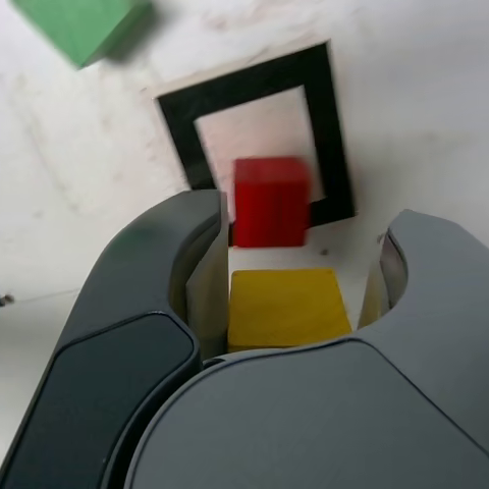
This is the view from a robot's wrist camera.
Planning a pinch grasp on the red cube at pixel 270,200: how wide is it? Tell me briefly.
The red cube at pixel 270,200: about 1.5 in.
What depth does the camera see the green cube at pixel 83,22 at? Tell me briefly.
Looks like 6.6 in.
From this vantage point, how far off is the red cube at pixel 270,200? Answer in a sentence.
The red cube at pixel 270,200 sits about 8.2 in away.
